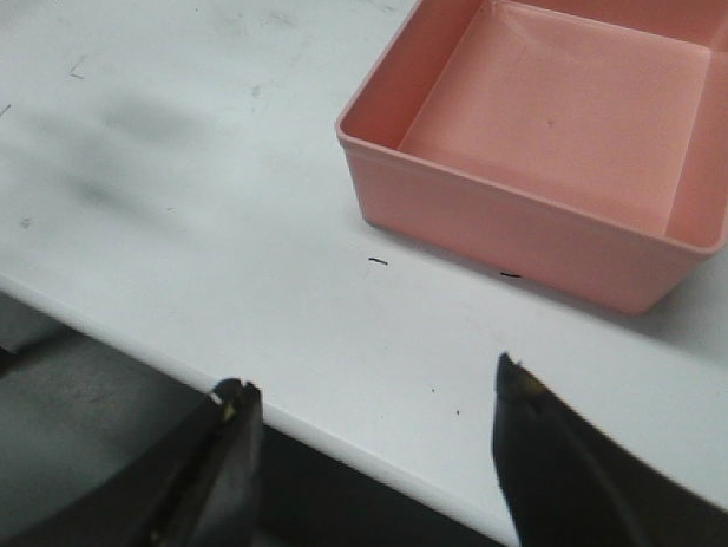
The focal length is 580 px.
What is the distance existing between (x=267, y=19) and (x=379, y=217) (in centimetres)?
28.7

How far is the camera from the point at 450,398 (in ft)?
1.260

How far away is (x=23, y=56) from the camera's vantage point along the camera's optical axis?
0.582m

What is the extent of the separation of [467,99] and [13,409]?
3.746 feet

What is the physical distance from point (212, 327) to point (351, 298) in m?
0.101

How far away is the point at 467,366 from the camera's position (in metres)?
0.394

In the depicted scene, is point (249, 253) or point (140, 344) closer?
point (140, 344)

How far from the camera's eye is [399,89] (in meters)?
0.451

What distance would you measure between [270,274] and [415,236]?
0.114 m

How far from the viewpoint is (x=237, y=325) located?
1.375ft

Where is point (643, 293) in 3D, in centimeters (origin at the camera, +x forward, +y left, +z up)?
(37.3, -17.8, -1.3)

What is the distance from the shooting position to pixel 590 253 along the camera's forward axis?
36.0 cm

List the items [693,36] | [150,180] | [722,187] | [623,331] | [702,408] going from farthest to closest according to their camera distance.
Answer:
[693,36] → [150,180] → [623,331] → [702,408] → [722,187]

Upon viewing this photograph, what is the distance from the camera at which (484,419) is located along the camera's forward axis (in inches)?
14.80

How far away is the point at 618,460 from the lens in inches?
3.14

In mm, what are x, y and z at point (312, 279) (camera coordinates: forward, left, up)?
(436, 39, -4)

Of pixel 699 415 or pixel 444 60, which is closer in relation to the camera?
pixel 699 415

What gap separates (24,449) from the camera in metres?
1.156

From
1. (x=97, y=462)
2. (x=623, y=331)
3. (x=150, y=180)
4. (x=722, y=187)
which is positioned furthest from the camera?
(x=97, y=462)

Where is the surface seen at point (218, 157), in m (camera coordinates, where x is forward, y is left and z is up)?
(0.502, 0.126, 0.100)

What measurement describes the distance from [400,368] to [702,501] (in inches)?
12.91

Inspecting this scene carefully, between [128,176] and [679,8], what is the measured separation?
505mm

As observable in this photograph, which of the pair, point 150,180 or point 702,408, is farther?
point 150,180
